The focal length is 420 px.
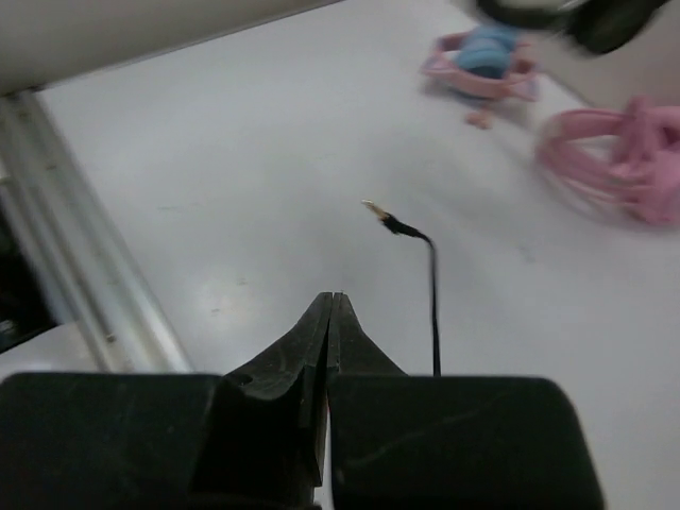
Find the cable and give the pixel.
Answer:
[434, 303]

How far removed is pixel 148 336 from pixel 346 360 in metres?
0.377

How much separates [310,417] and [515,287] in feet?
1.562

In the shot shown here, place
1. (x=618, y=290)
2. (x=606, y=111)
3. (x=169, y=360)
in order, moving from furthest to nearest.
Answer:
(x=606, y=111) > (x=618, y=290) > (x=169, y=360)

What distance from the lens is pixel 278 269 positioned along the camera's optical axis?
0.456 m

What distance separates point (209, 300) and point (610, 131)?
59.1cm

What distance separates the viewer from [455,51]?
2.147 feet

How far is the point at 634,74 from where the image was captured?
1.961ft

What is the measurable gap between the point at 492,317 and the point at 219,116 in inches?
17.00

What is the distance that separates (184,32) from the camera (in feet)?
2.152

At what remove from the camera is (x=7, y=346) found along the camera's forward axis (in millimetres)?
373

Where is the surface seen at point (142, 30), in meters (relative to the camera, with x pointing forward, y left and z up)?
(0.617, 0.309, 0.332)

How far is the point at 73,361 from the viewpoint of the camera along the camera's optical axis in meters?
0.373

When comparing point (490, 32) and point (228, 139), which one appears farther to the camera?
point (490, 32)

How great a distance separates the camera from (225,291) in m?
0.435

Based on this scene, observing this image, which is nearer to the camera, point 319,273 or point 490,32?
point 319,273

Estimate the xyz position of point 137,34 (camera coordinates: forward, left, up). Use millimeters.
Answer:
(617, 317, 325)

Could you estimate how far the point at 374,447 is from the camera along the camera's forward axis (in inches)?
1.20
